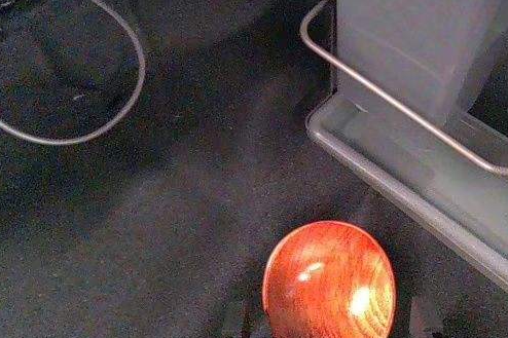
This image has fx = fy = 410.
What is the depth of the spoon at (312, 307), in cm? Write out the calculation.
Actual span ≈ 5.8 cm
Endpoints: (263, 307), (394, 307)
Apparent span = 394 - 263 = 131 px
Depth = focal length × actual span / apparent span = 410 × 5.8 / 131 = 18.2 cm
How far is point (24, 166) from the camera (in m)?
0.25
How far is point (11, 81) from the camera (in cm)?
28.1
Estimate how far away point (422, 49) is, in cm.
14.2
